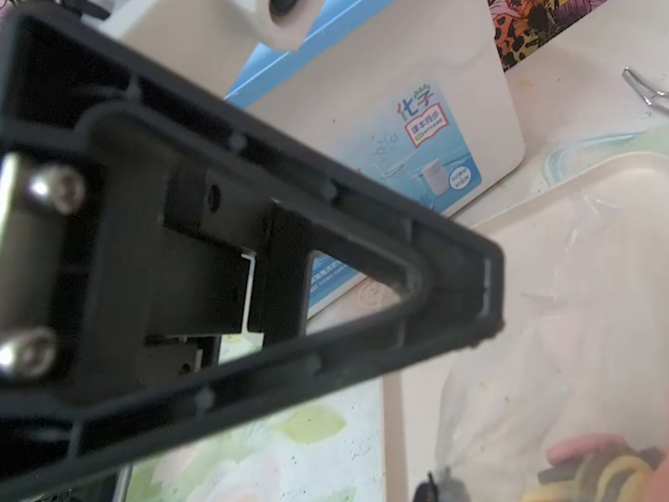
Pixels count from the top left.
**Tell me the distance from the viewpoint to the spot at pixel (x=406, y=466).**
about 10.2 inches

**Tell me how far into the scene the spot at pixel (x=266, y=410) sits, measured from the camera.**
about 3.2 inches

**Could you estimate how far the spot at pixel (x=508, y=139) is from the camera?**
about 13.4 inches

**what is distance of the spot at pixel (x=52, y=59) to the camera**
about 3.4 inches

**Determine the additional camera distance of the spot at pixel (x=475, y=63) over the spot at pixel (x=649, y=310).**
about 3.3 inches

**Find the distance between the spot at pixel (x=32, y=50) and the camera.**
about 3.3 inches

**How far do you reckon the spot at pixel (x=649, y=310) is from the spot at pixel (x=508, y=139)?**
about 6.6 inches

